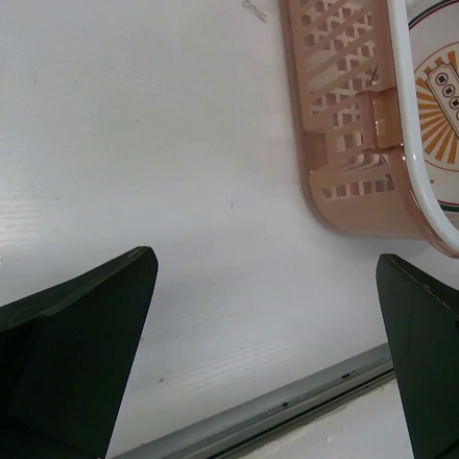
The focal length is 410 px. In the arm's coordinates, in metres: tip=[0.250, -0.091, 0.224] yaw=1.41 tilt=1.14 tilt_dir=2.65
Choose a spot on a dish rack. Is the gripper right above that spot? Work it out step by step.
Dish rack: pixel (346, 5)
Where the gripper would land: (114, 265)
Offset right in the picture ≈ 0.143 m
Offset up in the picture ≈ 0.220 m
Picture right, in the arm's axes = (cos(yaw), sin(yaw)) = (cos(1.41), sin(1.41)) = (0.160, 0.987)
Picture up, in the arm's axes = (-sin(yaw), cos(yaw)) = (-0.987, 0.160)
Move = offset right · picture right + offset up · picture up = 0.143 · (0.160, 0.987) + 0.220 · (-0.987, 0.160) = (-0.194, 0.176) m
Target = tip + move = (0.250, -0.091) + (-0.194, 0.176) = (0.056, 0.085) m
Length of the move = √((-0.194)² + 0.176²) = 0.262 m
Lined up (within 0.02 m)? 0.262 ≥ 0.02, so no
